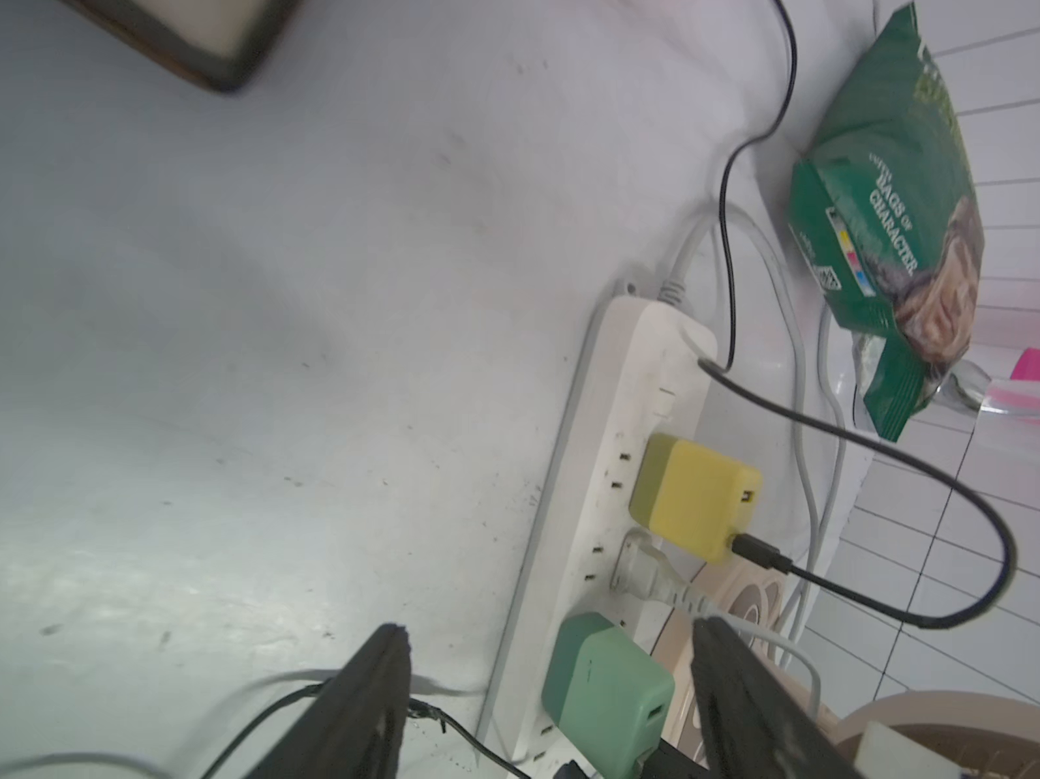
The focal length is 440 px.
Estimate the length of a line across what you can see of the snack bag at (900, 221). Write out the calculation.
Actual size ≈ 11.4 cm
Edge pixels: (803, 254), (976, 197)
Apparent size = √((976 - 803)² + (254 - 197)²) = 182 px
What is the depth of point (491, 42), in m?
0.145
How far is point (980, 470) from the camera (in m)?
0.582
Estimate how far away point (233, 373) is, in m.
0.120
